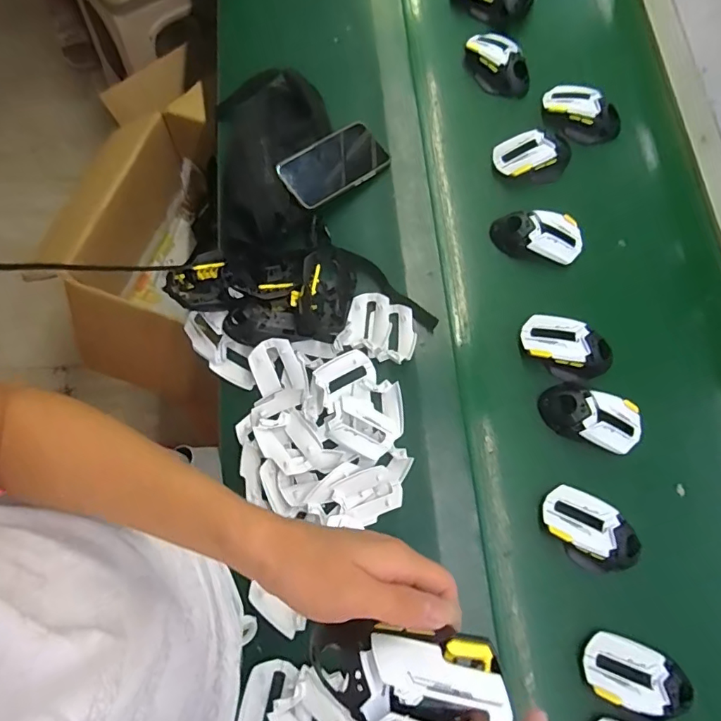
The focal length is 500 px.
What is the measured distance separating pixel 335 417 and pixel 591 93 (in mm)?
590

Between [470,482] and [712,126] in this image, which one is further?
[712,126]

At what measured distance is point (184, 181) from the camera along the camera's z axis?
988mm

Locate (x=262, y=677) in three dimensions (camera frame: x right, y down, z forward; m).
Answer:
(-0.104, 0.337, 0.532)

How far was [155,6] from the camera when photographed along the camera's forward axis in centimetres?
114.9

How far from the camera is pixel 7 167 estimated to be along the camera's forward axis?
1.663 meters

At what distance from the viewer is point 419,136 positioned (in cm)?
72.4

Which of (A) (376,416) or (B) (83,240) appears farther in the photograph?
(B) (83,240)

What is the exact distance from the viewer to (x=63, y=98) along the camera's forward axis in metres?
1.596

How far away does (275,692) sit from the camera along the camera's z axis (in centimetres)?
52.2

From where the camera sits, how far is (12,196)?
53.48 inches

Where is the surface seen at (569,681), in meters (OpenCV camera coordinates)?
(0.230, 0.352, 0.549)

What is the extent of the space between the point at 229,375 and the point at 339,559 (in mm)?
391

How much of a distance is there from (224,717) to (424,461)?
0.318 meters

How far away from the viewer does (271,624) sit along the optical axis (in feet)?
1.774

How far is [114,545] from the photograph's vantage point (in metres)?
0.380

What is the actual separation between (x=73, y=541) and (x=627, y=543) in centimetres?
53.8

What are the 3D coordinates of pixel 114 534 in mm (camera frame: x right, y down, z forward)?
(-192, 135, 390)

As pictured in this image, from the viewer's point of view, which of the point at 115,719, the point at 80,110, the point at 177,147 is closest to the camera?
the point at 115,719

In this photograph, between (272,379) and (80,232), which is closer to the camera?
(272,379)

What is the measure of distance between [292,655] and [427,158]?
653mm

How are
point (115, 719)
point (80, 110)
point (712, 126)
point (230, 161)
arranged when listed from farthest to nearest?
point (80, 110)
point (712, 126)
point (230, 161)
point (115, 719)

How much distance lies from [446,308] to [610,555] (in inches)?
13.58
